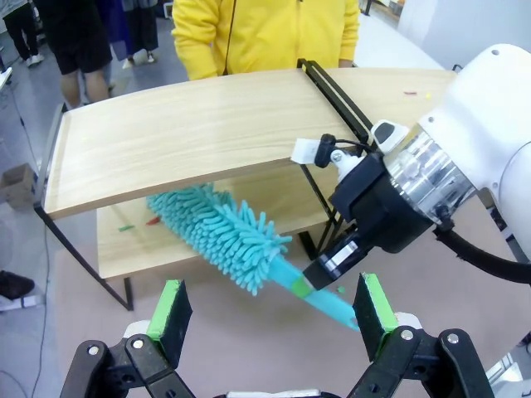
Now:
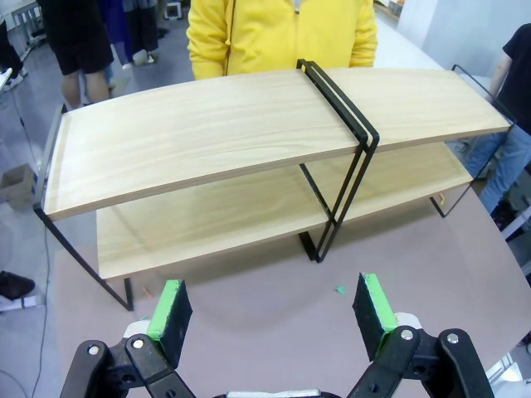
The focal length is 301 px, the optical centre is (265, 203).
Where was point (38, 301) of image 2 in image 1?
[38, 301]
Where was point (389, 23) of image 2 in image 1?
[390, 23]
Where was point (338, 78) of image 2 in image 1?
[338, 77]
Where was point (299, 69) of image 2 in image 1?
[299, 68]
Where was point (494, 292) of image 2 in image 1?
[494, 292]
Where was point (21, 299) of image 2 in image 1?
[20, 299]
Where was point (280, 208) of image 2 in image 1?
[280, 208]
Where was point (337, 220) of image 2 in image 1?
[337, 219]
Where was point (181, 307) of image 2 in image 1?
on the gripper
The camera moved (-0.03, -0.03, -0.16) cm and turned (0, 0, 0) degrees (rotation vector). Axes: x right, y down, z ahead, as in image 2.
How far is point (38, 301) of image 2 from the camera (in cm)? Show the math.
In image 1: (38, 301)
Lens distortion: too large to triangulate
Depth by eye ~ 120.5 cm
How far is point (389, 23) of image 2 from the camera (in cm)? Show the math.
In image 1: (390, 23)
Lens distortion: too large to triangulate
Depth by eye ~ 165.2 cm
